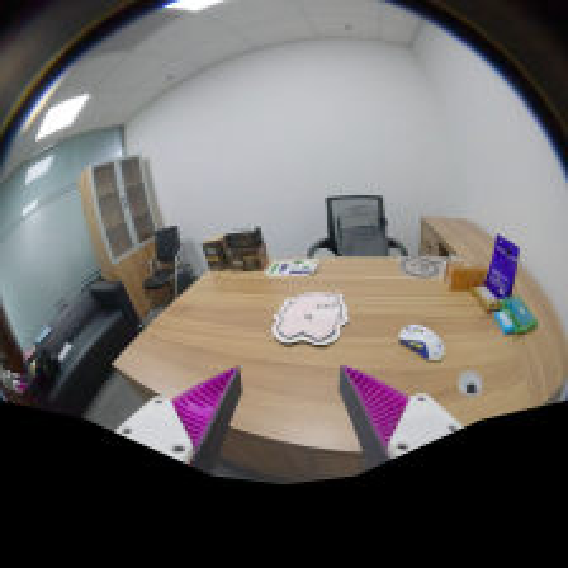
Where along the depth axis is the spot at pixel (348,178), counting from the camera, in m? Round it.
Maybe 1.67m.
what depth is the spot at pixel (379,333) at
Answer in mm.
About 486mm.
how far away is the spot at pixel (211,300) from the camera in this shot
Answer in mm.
The spot at pixel (211,300) sits about 761mm away.
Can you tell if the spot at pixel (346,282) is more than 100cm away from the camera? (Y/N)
N
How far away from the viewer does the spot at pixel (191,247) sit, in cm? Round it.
Maybe 253cm.
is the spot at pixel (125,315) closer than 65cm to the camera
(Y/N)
N
